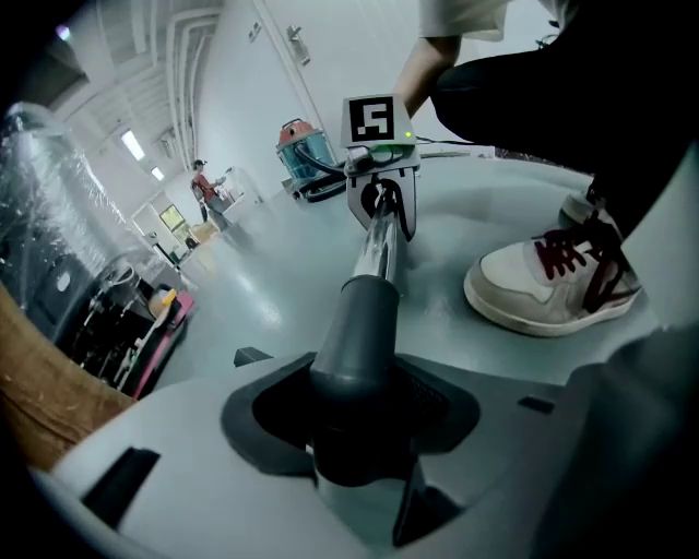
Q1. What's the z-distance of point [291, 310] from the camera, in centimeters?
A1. approx. 28.5 cm

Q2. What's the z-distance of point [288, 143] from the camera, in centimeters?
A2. approx. 77.8 cm

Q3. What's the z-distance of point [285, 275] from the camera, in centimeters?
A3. approx. 37.7 cm

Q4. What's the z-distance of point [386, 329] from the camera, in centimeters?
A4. approx. 8.8 cm

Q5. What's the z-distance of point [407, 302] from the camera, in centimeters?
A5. approx. 21.7 cm

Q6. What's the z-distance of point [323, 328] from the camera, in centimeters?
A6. approx. 23.5 cm

